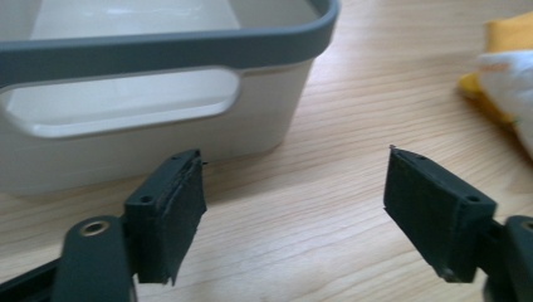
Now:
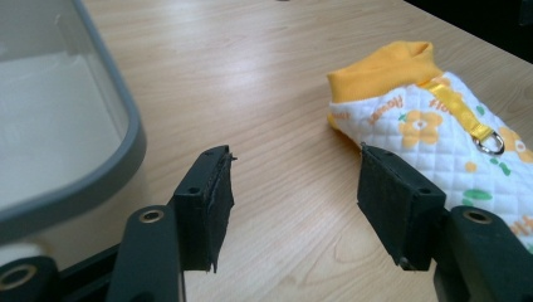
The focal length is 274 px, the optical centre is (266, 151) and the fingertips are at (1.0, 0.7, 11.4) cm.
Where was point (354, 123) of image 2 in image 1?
[511, 76]
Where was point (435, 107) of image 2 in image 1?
out of view
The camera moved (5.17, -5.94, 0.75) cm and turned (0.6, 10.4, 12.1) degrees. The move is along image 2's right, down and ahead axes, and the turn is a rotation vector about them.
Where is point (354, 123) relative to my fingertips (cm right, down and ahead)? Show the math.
In image 1: (511, 76)
Lens distortion: small
With the camera's turn undone = (511, 76) rotated by (-0.6, -10.4, -12.1) degrees = (416, 49)
Disparity in y = 49 - 123 = -74 px
Pixels from centre = 49 - 151 = -102 px
Depth = (focal length * move down - pixels from centre * move ahead) / disparity = (274 * (-5.94) - (-102) * 0.75) / (-74) = (-1627.56 - (-76.5)) / (-74) = -1551.06 / (-74) = 21.0 cm
Right of the camera = (x - centre x) * depth / focal length = (354 - 266) * 21.0 / 274 = 6.7 cm
Down from the camera = (y - centre y) * depth / focal length = (123 - 151) * 21.0 / 274 = -2.1 cm
Offset = (right, down, depth) - fingertips = (6.7, -2.1, 21.0) - (1.0, 0.7, 11.4) = (5.7, -2.8, 9.6) cm
Between the fingers? no
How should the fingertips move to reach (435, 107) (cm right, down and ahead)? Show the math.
In image 1: out of view, so can't triangulate
Estimated depth ≈ 19.0 cm
Right of the camera = (x - centre x) * depth / focal length = (435 - 266) * 19.0 / 274 = 11.7 cm
Down from the camera = (y - centre y) * depth / focal length = (107 - 151) * 19.0 / 274 = -3.1 cm
Offset = (right, down, depth) - fingertips = (11.7, -3.1, 19.0) - (1.0, 0.7, 11.4) = (10.7, -3.8, 7.6) cm
Between the fingers? no
